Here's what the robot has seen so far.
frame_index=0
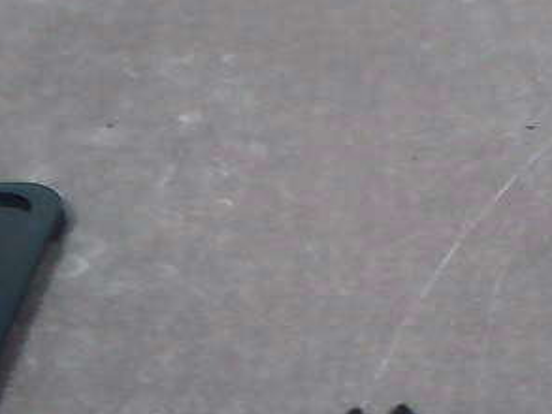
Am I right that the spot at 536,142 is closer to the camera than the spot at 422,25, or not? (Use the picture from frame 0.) Yes
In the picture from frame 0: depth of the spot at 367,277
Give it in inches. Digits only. 13.5
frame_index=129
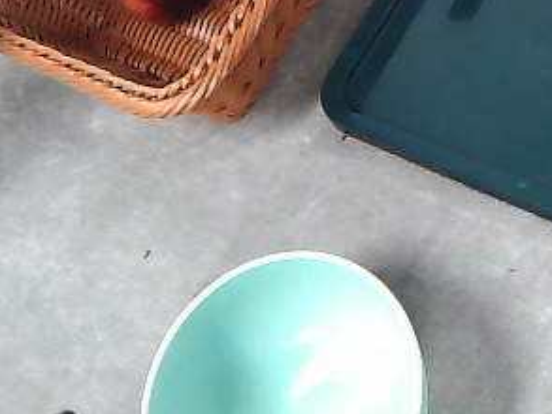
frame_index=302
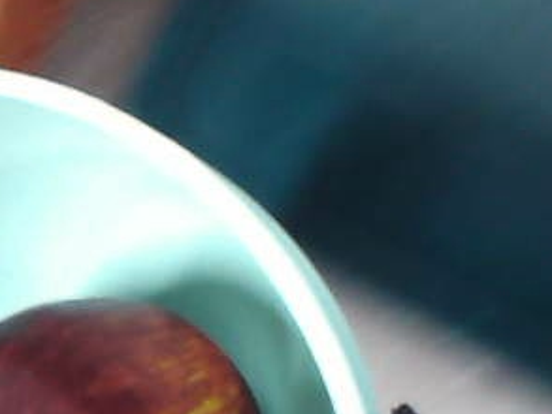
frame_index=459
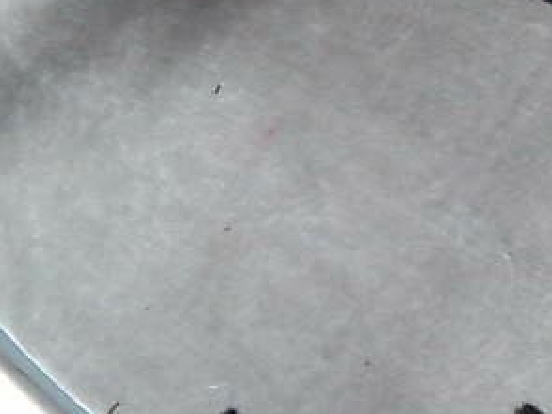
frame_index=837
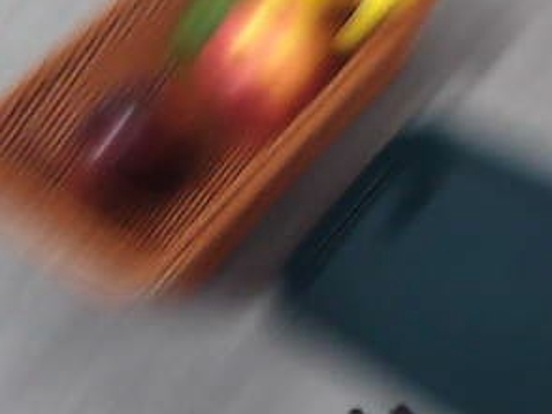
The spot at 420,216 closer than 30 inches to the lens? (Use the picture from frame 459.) Yes
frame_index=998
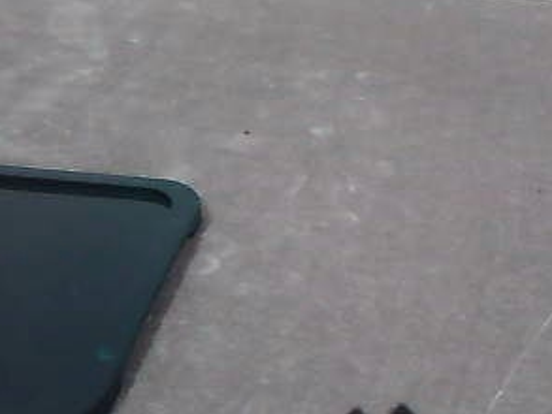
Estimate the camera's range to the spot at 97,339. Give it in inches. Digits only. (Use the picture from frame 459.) 15.4
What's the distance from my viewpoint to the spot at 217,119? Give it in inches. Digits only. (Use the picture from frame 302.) 10.3
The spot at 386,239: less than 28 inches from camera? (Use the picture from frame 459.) Yes
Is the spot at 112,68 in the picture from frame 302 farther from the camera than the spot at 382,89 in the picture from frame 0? No
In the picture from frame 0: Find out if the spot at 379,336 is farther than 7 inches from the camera Yes
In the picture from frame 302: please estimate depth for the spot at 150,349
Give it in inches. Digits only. 4.9
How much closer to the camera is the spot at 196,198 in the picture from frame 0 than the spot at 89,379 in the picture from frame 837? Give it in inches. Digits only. 3.8
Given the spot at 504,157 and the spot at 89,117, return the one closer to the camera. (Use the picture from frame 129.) spot at 504,157
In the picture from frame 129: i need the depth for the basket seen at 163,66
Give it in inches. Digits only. 20.0
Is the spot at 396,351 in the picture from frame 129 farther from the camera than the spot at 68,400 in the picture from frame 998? Yes
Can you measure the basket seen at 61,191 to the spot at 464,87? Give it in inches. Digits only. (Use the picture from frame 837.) 10.9
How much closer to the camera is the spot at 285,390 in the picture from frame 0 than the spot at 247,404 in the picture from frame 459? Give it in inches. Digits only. 2.1
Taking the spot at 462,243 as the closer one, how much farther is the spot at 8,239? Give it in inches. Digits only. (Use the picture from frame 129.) 5.3
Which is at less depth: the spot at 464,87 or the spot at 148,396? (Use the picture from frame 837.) spot at 148,396
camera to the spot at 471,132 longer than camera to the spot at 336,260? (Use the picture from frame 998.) Yes
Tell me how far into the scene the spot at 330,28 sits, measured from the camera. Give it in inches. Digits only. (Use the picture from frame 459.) 15.9
